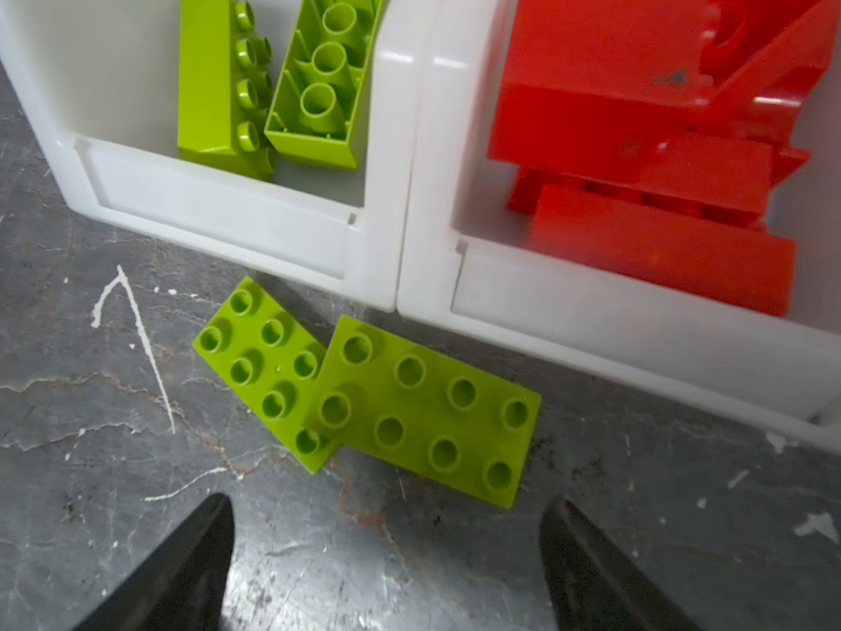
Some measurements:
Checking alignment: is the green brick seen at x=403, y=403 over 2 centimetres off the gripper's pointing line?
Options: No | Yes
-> No
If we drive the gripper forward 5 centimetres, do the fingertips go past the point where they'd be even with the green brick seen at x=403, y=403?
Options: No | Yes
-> Yes
